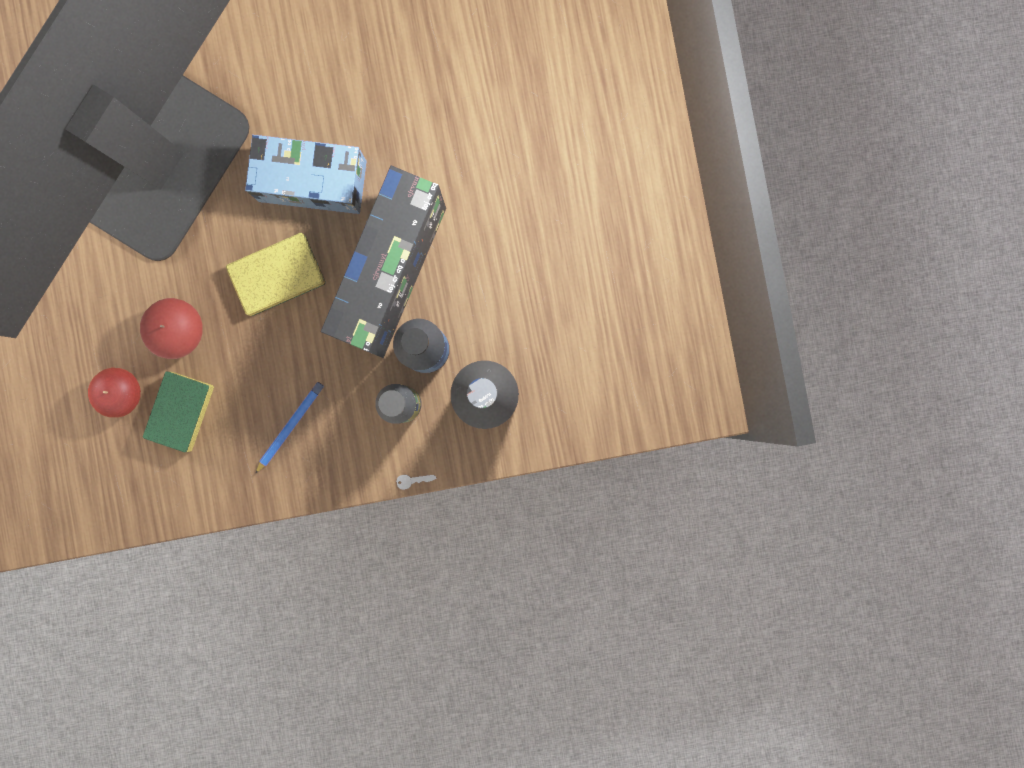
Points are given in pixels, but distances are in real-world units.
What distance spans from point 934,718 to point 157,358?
1570 millimetres

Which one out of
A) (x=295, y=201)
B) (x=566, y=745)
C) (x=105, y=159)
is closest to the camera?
(x=105, y=159)

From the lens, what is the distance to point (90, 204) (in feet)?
4.678

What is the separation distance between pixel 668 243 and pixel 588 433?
261mm

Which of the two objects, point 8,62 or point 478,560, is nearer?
point 8,62

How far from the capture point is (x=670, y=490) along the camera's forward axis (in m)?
2.264

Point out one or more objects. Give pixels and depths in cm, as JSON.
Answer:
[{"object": "box", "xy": [306, 174], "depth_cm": 145.6}, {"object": "bottle", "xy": [421, 346], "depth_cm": 135.0}]

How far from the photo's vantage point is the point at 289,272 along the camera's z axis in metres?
1.508

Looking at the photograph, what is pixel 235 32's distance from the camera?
1542 millimetres

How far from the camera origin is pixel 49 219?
1.349 m

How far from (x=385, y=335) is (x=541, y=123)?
0.341 meters

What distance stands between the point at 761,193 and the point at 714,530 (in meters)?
1.095

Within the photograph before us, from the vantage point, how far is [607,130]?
1539 millimetres

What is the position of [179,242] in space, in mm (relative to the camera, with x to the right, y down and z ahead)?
(-419, -178, 1528)

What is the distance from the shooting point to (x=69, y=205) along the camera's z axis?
137.5cm

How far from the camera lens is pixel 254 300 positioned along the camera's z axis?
1.507 m

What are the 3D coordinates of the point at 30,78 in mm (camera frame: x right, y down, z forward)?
(-452, -287, 1140)
